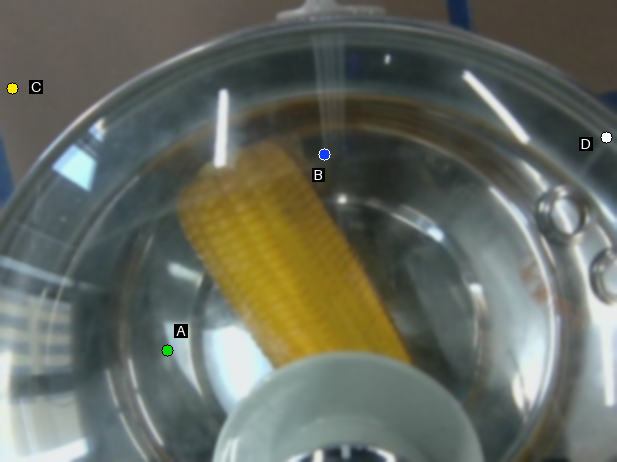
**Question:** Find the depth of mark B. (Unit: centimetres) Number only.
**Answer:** 24.5

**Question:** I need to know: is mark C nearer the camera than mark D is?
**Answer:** no

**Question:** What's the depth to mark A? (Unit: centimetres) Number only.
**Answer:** 27.3

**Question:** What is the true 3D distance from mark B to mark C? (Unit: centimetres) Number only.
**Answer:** 17.6

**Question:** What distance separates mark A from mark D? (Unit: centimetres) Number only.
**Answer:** 19.1

